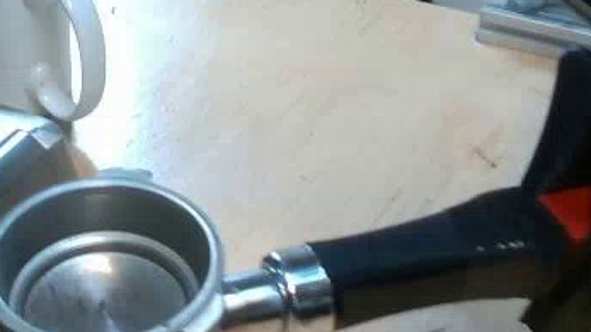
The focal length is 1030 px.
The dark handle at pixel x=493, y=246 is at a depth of 28.5 cm.
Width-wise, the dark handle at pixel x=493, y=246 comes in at 2.5 cm.
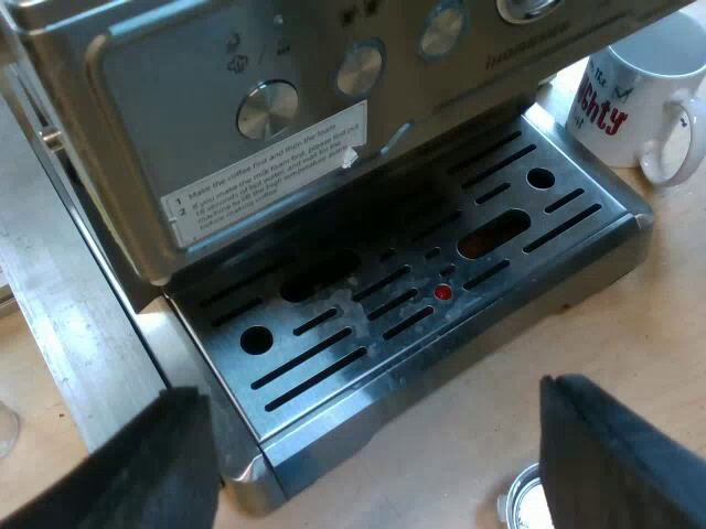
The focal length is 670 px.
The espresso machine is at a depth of 44.2 cm.
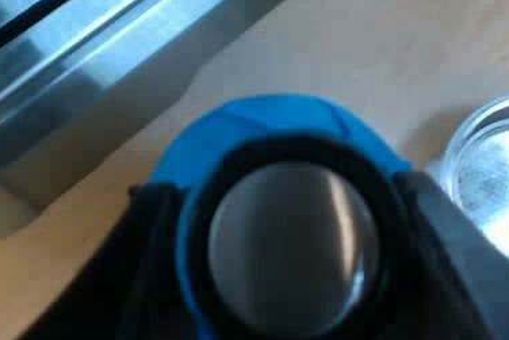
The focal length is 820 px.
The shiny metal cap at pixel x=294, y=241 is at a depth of 8.6 cm.
